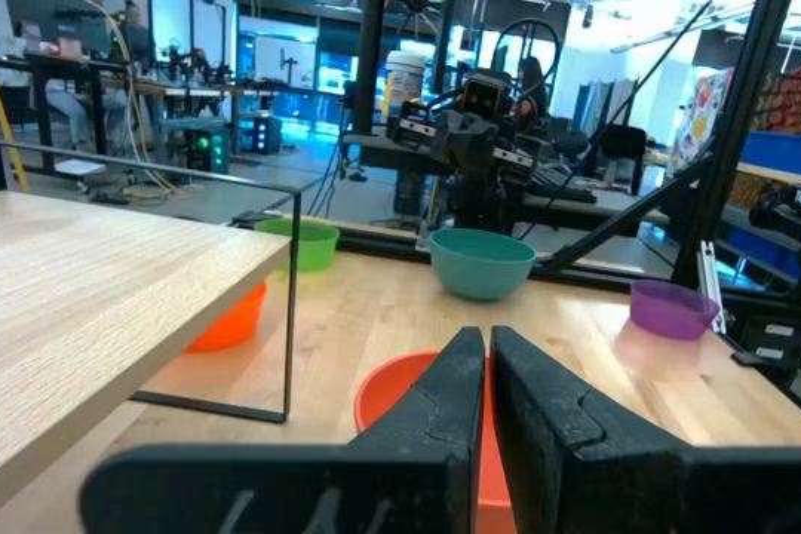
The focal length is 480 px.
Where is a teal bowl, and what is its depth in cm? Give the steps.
Location: (482, 261)
Edges: (430, 255), (527, 275)
Span in pixels = sqrt((527 - 430)**2 + (275 - 255)**2) = 99 px
Real span ~ 13.1 cm
Distance = focal length * real span / span in pixels = 480 * 13.1 / 99 = 63.5 cm
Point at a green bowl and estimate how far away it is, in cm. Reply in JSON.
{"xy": [318, 230], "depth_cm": 72.8}
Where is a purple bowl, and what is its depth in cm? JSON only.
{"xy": [671, 310], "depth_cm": 62.7}
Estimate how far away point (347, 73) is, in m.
4.222
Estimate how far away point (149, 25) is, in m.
3.761
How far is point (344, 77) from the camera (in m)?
4.236
